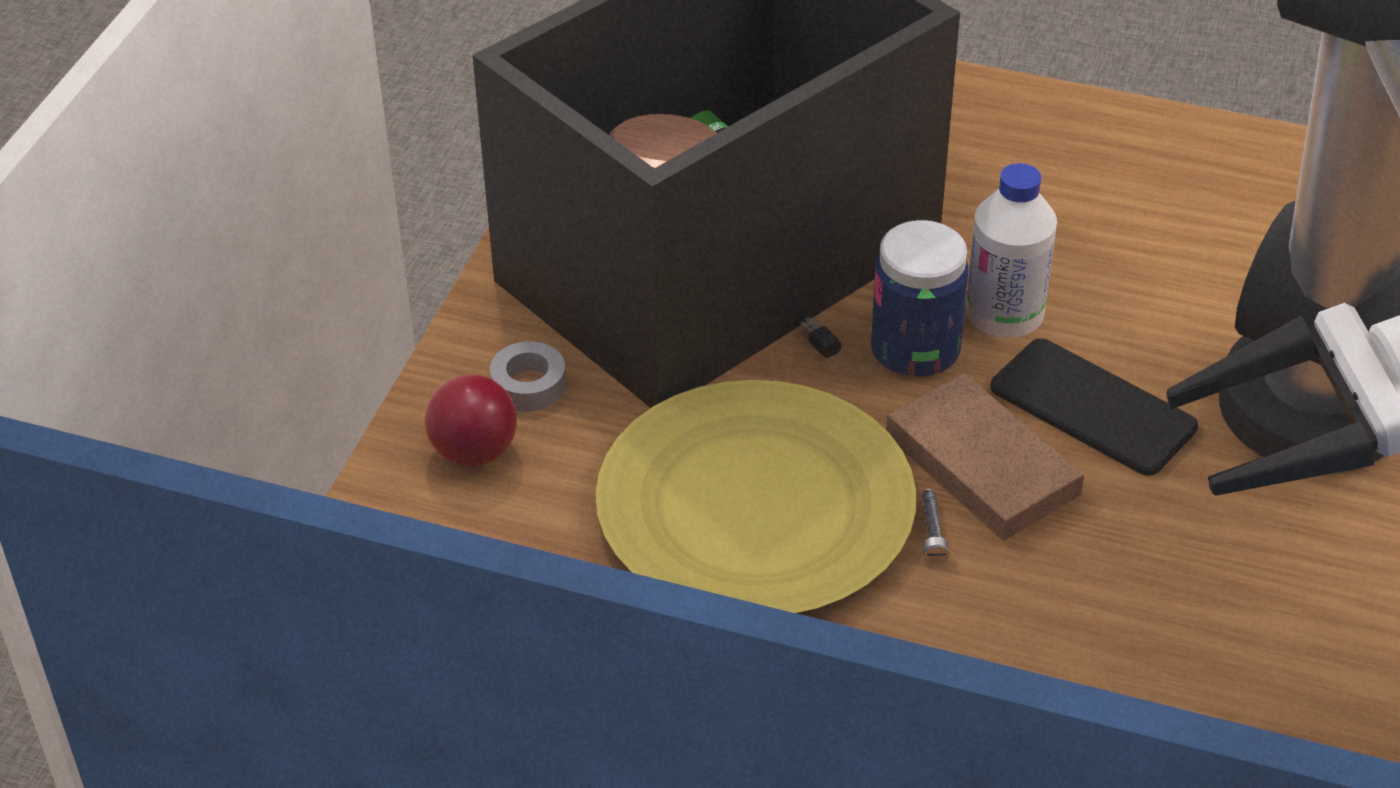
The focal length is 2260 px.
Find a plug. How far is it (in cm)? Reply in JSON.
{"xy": [821, 337], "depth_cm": 172.3}
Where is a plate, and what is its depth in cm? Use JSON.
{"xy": [757, 494], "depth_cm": 162.2}
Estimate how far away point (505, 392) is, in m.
1.629
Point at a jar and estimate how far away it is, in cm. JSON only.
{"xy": [919, 298], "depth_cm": 164.8}
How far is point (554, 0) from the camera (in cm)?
335.8
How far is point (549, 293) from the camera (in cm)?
172.7
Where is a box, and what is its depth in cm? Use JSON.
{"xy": [984, 456], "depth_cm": 162.1}
